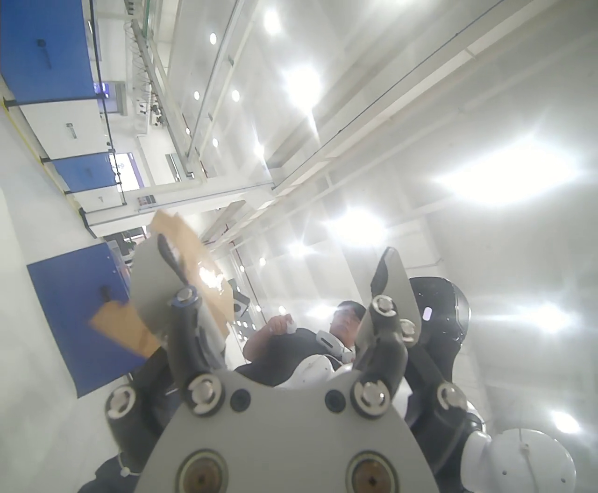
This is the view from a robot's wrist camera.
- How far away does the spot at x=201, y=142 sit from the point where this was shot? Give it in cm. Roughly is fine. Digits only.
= 612
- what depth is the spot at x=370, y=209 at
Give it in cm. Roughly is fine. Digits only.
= 521
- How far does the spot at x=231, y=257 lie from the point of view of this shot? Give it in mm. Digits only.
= 8781
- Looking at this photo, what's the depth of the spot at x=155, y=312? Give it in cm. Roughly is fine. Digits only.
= 8
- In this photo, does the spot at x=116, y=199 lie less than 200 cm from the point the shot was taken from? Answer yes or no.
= no
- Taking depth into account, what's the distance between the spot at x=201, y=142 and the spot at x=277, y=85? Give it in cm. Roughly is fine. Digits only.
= 271
